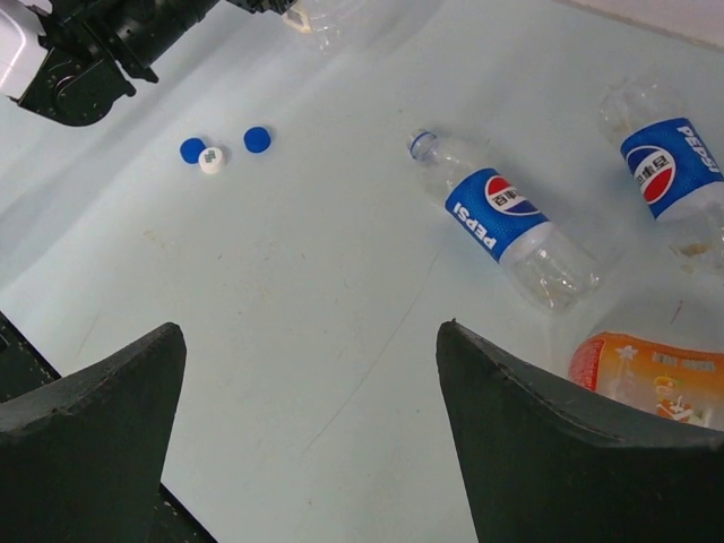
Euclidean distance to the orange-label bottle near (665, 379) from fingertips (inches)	12.2
